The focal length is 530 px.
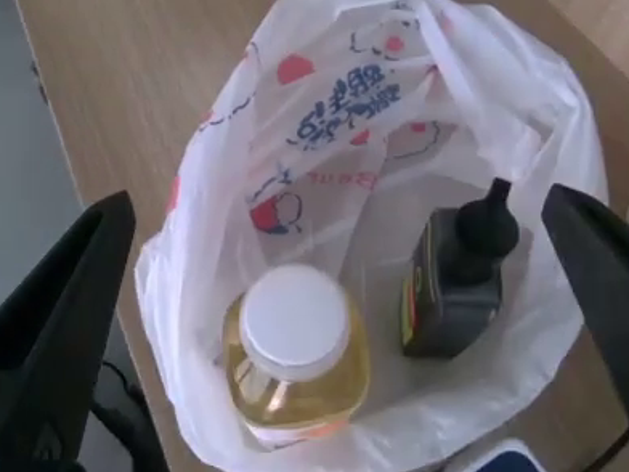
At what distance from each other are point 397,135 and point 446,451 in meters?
0.24

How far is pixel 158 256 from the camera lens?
1.053 feet

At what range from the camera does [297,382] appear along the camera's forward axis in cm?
18.3

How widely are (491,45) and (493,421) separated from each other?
229 mm

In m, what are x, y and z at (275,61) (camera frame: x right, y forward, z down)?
(-0.026, 0.342, -0.114)

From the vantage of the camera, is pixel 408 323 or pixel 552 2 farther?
pixel 552 2

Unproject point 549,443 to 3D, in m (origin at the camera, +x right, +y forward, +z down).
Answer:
(0.151, 0.342, 0.134)

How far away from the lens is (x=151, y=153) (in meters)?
0.42

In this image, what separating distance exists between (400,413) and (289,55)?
0.761 feet

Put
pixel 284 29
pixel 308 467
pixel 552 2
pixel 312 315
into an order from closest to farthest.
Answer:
1. pixel 312 315
2. pixel 308 467
3. pixel 284 29
4. pixel 552 2

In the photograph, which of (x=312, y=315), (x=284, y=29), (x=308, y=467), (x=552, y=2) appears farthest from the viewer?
(x=552, y=2)

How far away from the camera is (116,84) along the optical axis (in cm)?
45.1

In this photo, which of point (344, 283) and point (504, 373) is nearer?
point (504, 373)

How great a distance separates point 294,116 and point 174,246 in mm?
133

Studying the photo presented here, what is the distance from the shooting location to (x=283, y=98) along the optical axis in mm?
353

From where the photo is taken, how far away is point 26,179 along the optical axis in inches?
46.28

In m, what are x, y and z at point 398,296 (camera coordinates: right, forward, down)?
(0.060, 0.379, 0.043)

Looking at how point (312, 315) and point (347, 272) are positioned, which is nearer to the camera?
point (312, 315)

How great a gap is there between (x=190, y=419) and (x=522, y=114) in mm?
270

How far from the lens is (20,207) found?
3.761 feet

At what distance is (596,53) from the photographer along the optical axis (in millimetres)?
466

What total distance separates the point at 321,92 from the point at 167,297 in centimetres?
17.7

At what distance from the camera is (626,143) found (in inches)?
17.46
